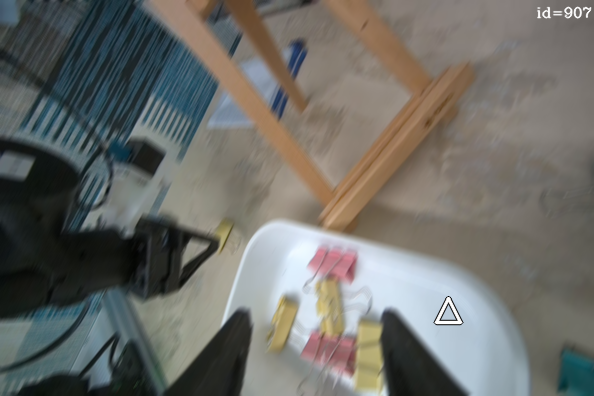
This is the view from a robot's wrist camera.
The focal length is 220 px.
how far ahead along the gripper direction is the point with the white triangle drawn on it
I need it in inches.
~2.9 inches

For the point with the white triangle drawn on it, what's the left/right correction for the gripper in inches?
4.6 inches right

